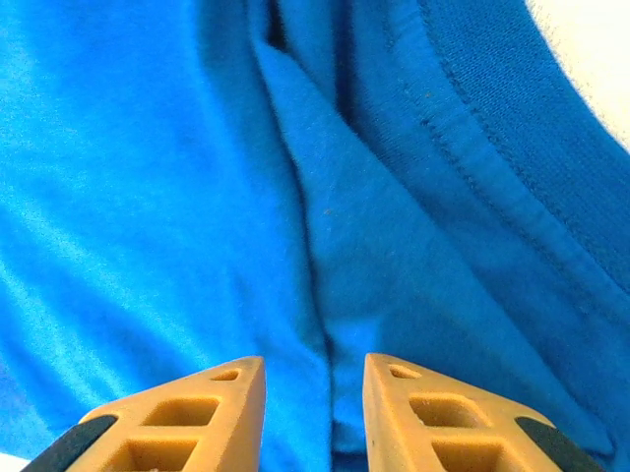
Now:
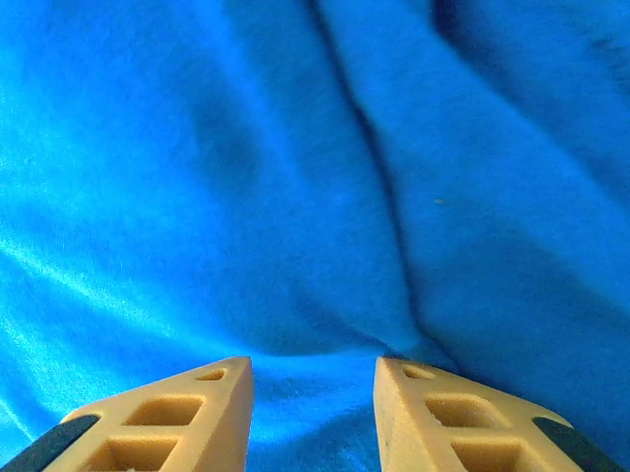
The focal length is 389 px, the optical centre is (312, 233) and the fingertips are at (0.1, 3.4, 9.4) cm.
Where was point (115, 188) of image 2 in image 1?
[112, 175]
